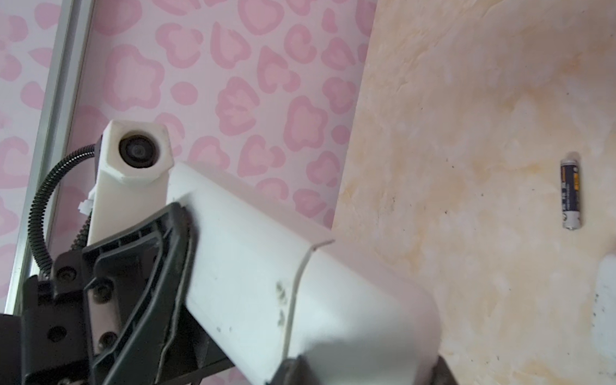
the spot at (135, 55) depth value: 561 mm
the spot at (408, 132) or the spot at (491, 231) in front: the spot at (491, 231)
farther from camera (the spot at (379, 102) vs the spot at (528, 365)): the spot at (379, 102)
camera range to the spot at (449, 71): 361 mm
